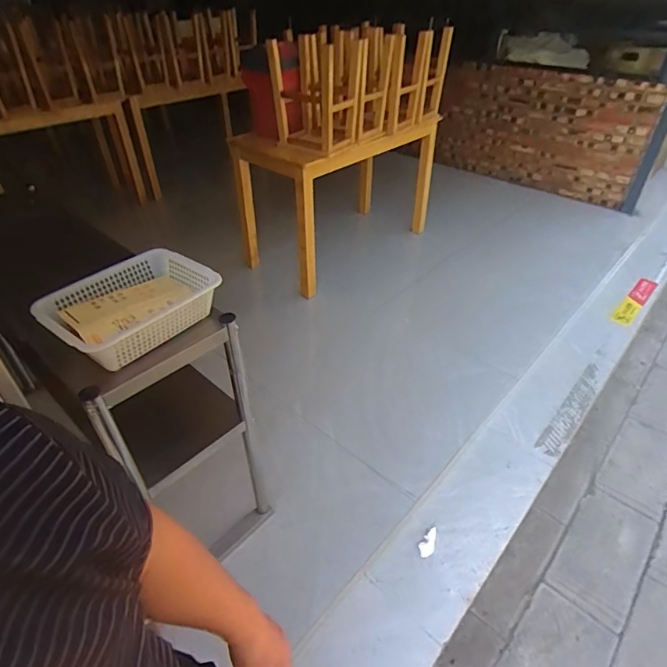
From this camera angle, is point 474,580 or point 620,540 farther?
point 620,540

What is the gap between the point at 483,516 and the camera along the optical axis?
5.393 feet

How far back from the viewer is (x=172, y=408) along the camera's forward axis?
1.366 m

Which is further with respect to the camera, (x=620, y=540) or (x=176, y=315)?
(x=620, y=540)

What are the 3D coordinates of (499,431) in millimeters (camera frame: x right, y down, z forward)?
(717, 423, 1918)

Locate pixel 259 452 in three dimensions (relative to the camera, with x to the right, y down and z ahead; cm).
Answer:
(-32.6, 52.5, 195.9)

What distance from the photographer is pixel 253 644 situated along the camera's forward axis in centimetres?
54.7

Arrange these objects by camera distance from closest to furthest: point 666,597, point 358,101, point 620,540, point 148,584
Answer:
point 148,584, point 666,597, point 620,540, point 358,101

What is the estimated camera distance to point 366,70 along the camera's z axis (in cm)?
235.3

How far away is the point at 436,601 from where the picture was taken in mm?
1437

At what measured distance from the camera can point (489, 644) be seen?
4.724 ft

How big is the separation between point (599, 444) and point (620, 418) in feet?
0.893

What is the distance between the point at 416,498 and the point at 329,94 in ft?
6.415

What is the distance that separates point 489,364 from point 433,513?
91.7 centimetres

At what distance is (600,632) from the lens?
4.878 ft

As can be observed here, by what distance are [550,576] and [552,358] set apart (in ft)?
3.587

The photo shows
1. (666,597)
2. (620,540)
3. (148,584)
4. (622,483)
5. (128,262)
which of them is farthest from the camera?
(622,483)

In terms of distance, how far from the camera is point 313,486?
181.9 centimetres

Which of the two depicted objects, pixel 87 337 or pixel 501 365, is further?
pixel 501 365

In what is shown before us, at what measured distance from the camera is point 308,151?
2211mm

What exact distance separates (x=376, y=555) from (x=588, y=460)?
117.2cm

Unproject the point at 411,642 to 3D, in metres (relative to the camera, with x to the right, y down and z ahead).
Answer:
(0.233, 0.927, 1.332)

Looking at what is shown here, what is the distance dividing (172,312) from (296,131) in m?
1.777
